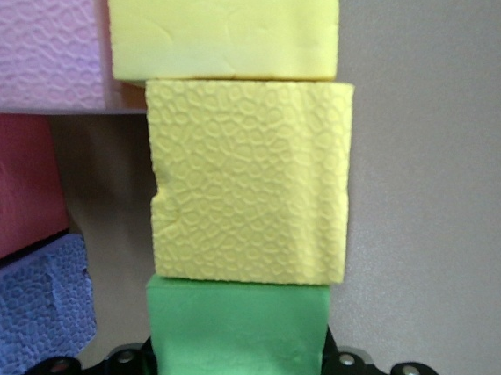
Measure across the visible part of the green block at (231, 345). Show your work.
True size ~ 6.0 cm
Edge pixels: (153, 345), (323, 345)
Size in the image = 323 - 153 = 170 px
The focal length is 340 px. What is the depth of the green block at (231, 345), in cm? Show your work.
Depth = focal length * true size / size in the image = 340 * 6.0 / 170 = 12.0 cm
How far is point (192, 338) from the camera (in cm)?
11.9
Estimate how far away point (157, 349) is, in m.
0.119
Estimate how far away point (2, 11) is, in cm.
9.1
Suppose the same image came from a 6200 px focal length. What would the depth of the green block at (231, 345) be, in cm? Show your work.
Depth = focal length * true size / size in the image = 6200 * 6.0 / 170 = 218.8 cm
